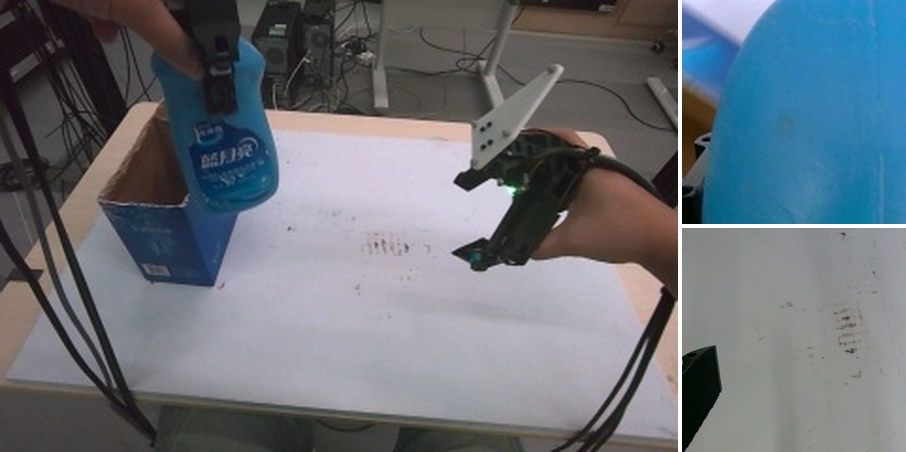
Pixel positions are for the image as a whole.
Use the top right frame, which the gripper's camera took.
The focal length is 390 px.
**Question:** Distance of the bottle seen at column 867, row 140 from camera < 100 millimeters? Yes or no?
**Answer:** yes

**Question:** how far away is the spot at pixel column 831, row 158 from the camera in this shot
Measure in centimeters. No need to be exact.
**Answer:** 7 centimeters or so.

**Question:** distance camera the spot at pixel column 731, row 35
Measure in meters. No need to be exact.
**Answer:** It's about 0.39 meters away.

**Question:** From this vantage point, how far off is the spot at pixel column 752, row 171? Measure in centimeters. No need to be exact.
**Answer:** Looks like 7 centimeters.

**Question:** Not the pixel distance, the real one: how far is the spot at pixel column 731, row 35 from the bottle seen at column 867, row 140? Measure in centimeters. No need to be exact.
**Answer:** Around 34 centimeters, point to point.

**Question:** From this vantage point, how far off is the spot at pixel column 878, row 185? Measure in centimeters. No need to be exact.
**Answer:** Maybe 6 centimeters.

